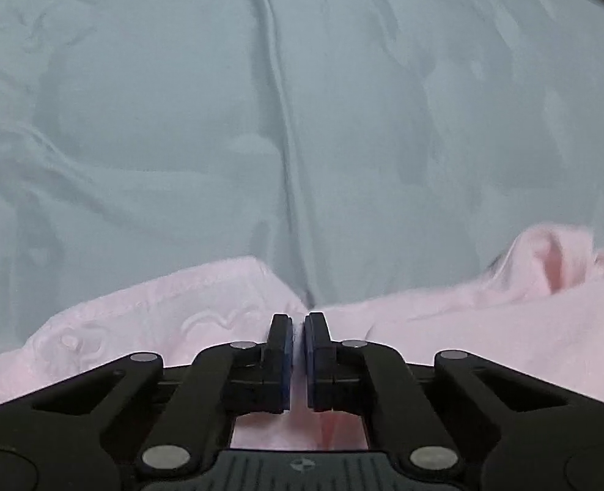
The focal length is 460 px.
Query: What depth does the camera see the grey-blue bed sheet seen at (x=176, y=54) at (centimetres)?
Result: about 25.1 cm
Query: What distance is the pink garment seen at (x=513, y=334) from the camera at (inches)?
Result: about 7.5 in
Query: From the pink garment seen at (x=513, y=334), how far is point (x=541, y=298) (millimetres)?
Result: about 29 mm
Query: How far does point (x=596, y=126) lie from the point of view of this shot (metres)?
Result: about 0.364 m
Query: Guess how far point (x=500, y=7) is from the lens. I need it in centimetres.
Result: about 40.3 cm
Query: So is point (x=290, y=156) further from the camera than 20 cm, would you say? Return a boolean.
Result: true
